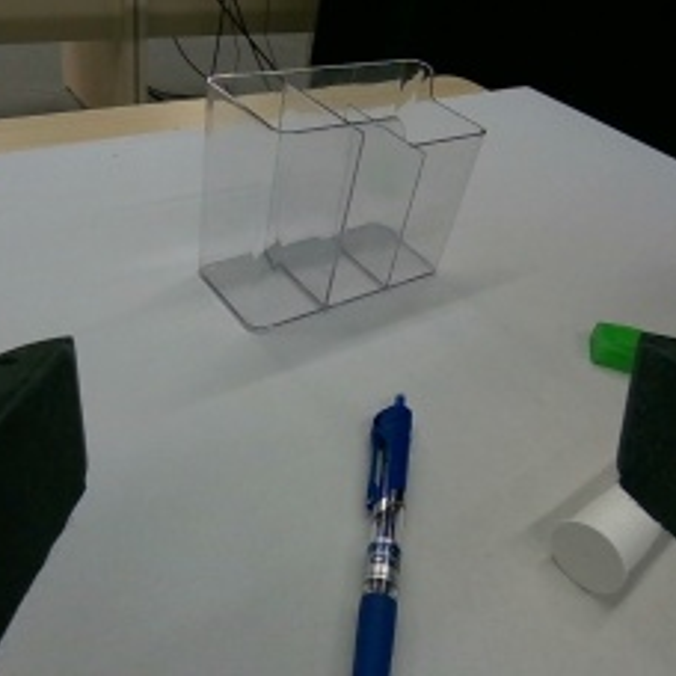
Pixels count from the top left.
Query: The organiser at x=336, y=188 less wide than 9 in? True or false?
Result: true
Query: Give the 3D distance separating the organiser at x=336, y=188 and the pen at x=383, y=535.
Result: 5.6 in
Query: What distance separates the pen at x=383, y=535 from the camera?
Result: 8.7 in
